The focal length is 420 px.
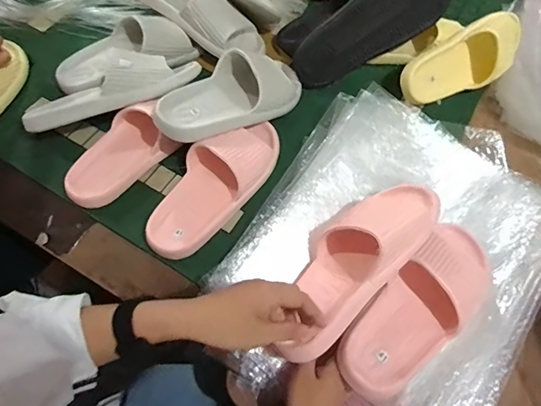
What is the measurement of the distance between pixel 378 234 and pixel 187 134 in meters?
0.287

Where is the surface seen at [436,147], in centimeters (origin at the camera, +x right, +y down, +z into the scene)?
(24.0, -8.0, 60.1)

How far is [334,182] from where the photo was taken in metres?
0.567

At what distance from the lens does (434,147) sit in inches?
23.66

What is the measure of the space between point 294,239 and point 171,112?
0.811 feet

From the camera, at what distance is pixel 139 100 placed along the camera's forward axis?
1.992 ft

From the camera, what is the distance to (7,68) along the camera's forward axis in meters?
0.648

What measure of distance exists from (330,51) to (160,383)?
58.0 cm

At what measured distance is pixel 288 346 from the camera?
17.62 inches

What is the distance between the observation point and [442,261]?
19.81 inches

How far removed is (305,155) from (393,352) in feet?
0.987

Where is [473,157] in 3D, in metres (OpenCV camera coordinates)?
(0.290, -0.065, 0.596)

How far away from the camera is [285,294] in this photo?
0.399 m

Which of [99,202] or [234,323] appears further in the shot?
[99,202]

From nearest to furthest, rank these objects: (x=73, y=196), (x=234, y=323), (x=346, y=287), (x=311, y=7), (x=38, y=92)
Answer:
(x=234, y=323) < (x=346, y=287) < (x=73, y=196) < (x=38, y=92) < (x=311, y=7)

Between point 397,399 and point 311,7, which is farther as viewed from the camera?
point 311,7

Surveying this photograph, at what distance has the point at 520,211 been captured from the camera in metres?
0.558

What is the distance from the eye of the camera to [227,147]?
1.955 feet

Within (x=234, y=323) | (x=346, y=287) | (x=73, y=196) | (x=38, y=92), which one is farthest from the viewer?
(x=38, y=92)

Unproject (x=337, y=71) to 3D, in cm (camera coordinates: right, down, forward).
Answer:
(11.4, -22.2, 70.6)

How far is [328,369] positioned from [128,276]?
28.4 cm

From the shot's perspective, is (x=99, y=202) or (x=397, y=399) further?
(x=99, y=202)

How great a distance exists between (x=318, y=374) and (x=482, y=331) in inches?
8.14
